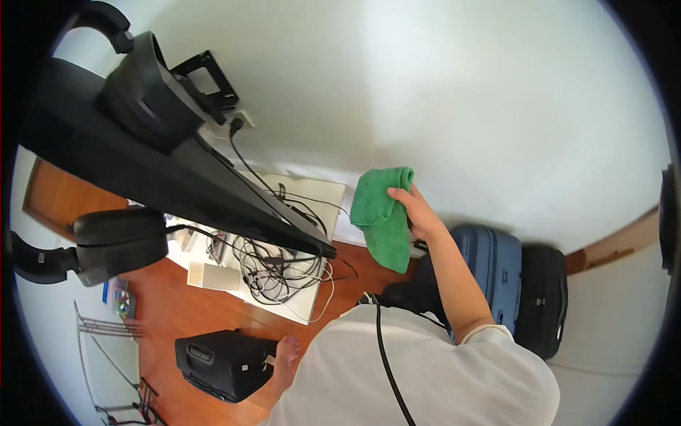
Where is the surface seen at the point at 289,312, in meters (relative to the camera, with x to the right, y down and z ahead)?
(-0.170, 0.287, 0.612)

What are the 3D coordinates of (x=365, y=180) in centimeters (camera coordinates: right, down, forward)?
(4.3, -8.3, 46.0)

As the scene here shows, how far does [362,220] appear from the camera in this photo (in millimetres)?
468

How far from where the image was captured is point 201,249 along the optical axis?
719mm

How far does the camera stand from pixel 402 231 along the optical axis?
416mm

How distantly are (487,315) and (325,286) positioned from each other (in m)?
0.470

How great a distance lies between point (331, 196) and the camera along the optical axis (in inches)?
28.78

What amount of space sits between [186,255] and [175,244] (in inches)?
2.95

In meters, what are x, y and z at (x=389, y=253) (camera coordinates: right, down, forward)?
(0.096, 0.073, 0.460)

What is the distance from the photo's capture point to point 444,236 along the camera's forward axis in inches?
14.67

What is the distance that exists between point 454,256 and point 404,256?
0.406 feet

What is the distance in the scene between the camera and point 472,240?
0.647m

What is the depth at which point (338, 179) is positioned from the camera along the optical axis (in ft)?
2.364

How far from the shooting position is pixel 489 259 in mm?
612

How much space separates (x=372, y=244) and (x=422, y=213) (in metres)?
0.142

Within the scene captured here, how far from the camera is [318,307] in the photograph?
660 mm
